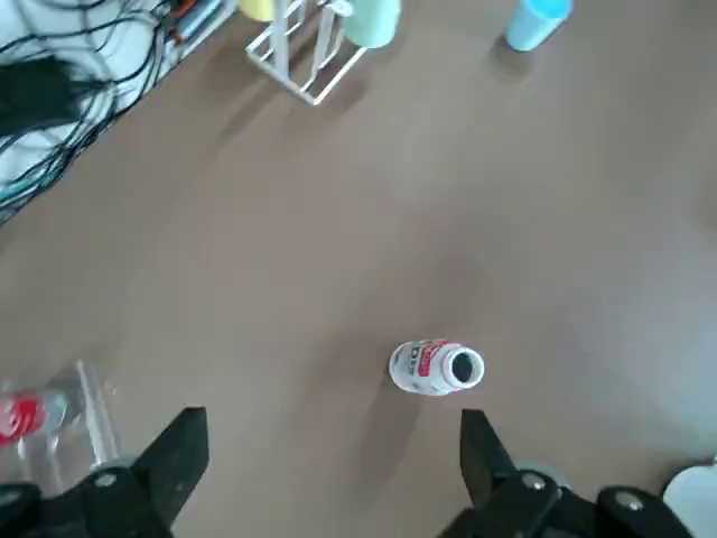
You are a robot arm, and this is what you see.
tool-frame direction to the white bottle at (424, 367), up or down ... down
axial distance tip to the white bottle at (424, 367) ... 297mm
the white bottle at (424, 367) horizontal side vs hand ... right
